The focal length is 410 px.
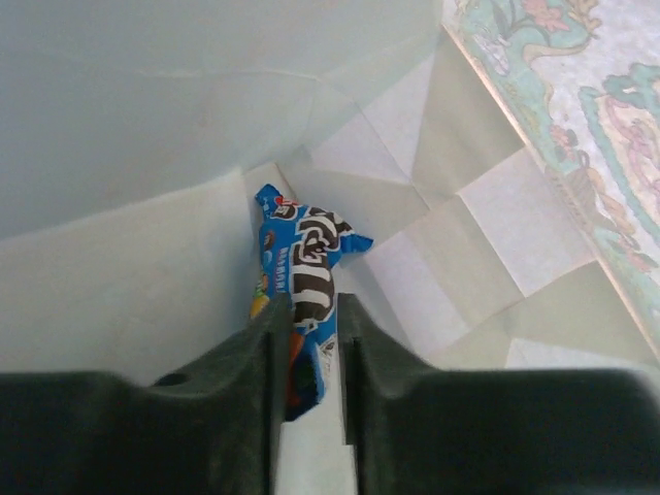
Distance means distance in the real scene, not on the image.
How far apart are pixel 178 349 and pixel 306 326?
0.166 feet

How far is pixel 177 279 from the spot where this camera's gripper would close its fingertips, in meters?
0.06

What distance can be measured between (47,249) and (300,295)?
0.284 feet

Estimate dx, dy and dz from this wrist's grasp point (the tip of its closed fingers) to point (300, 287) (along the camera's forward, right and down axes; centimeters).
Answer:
(0.5, -0.5, -0.4)

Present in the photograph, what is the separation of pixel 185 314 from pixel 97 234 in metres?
0.04

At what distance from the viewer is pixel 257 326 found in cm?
10.7

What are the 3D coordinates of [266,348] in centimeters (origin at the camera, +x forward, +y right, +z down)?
(9.4, -1.5, 2.3)

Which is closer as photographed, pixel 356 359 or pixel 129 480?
pixel 129 480

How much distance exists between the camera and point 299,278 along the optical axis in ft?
0.52

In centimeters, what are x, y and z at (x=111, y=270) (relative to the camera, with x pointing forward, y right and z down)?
(14.6, -8.0, 0.8)

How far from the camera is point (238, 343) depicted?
0.10 meters

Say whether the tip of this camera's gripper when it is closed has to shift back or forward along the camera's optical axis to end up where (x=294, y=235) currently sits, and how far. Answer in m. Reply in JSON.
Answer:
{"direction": "forward", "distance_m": 0.025}

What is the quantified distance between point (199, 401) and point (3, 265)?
0.385 feet

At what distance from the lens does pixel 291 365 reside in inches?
5.36

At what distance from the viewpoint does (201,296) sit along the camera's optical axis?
0.17 metres

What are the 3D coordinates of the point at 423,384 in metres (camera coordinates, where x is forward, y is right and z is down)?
(0.035, 0.008, 0.012)

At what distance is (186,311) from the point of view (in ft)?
0.53

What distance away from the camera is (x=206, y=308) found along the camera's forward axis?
0.554ft

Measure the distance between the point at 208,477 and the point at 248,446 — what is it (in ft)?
0.04

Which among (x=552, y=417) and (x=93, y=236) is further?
(x=93, y=236)

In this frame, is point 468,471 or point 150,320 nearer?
point 468,471

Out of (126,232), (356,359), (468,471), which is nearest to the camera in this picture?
(468,471)

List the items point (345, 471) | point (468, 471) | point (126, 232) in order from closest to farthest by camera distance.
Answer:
point (468, 471), point (126, 232), point (345, 471)

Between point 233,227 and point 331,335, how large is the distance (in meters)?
0.08

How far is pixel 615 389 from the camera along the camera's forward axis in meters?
0.03

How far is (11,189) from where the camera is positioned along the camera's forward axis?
13.2cm

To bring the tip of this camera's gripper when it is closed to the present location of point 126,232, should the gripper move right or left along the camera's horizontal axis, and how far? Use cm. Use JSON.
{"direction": "left", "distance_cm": 7.3}
